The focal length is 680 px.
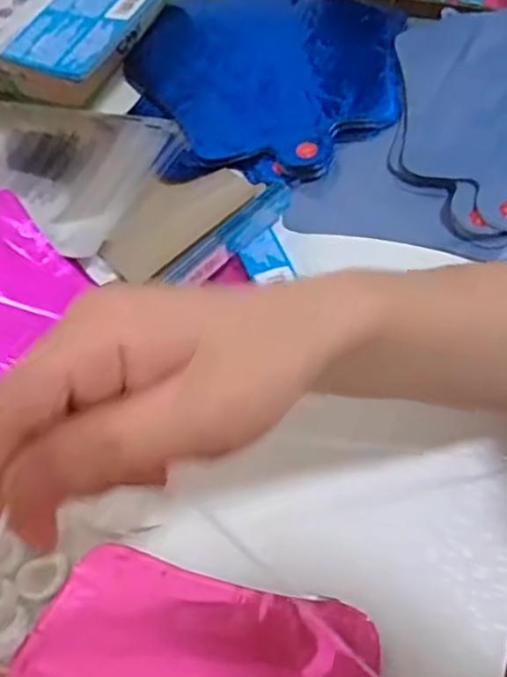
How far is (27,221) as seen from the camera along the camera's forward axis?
0.518 meters

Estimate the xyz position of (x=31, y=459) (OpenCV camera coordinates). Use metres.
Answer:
(-0.055, 0.030, 0.176)

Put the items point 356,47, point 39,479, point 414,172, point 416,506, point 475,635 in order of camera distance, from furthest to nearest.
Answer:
point 356,47 > point 414,172 > point 416,506 > point 475,635 > point 39,479

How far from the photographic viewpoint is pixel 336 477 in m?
0.402

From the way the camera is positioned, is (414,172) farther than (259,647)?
Yes

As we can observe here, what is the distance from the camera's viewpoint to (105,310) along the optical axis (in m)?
0.184

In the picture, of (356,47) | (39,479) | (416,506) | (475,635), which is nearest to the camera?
(39,479)

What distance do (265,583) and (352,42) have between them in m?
0.448

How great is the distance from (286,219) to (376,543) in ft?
0.765

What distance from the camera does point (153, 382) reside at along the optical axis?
185mm

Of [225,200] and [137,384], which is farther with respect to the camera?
[225,200]

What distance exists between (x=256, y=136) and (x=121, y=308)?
38.2cm

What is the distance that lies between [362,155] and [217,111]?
0.124 meters

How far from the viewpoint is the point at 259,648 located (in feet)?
1.168

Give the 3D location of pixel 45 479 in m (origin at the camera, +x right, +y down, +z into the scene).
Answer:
(-0.051, 0.035, 0.175)

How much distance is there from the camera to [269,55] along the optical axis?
0.579m

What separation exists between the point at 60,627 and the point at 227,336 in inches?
10.33

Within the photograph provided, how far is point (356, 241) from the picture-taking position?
47.9 cm

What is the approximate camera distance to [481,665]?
13.24 inches

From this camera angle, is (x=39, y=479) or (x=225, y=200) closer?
(x=39, y=479)

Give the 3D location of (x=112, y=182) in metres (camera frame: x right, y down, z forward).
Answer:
(-0.108, -0.122, 0.535)

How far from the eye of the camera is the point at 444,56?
0.561 metres

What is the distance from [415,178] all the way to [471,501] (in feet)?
0.770
